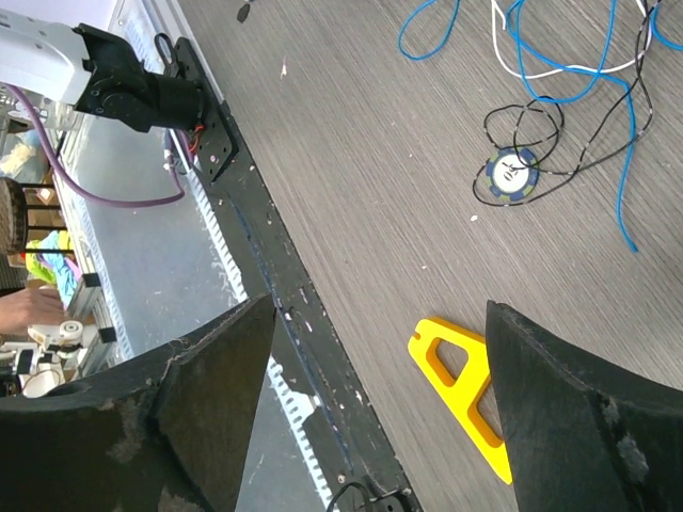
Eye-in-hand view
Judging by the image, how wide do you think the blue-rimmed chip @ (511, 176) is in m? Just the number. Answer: 0.03
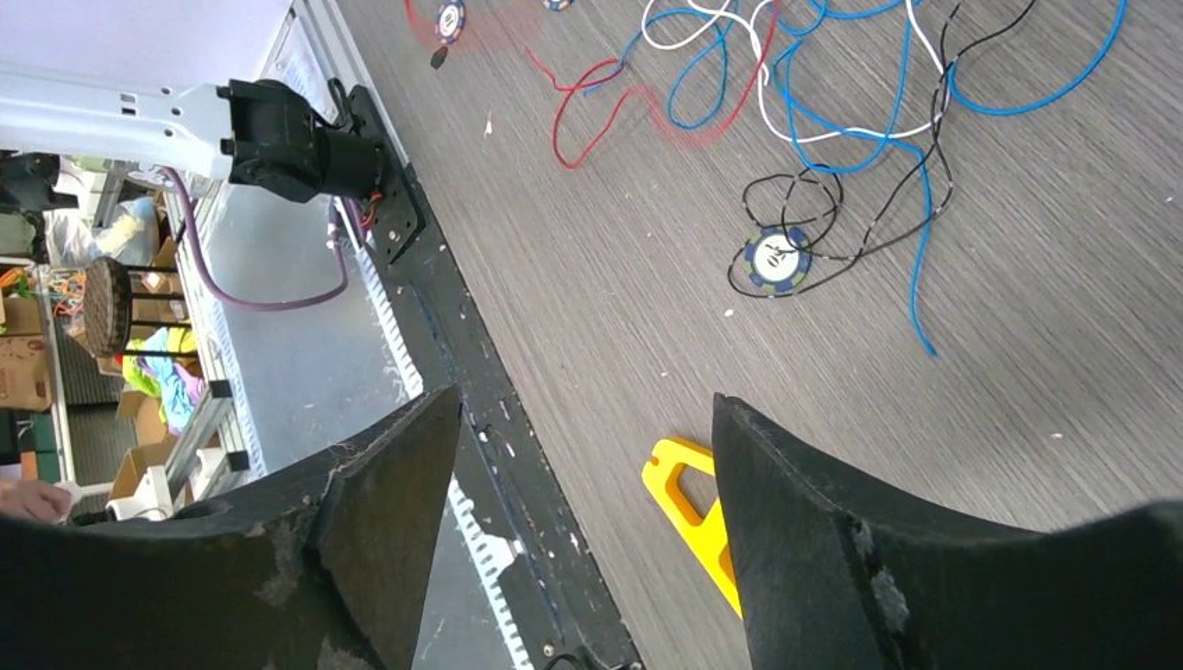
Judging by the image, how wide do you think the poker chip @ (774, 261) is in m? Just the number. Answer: 0.04
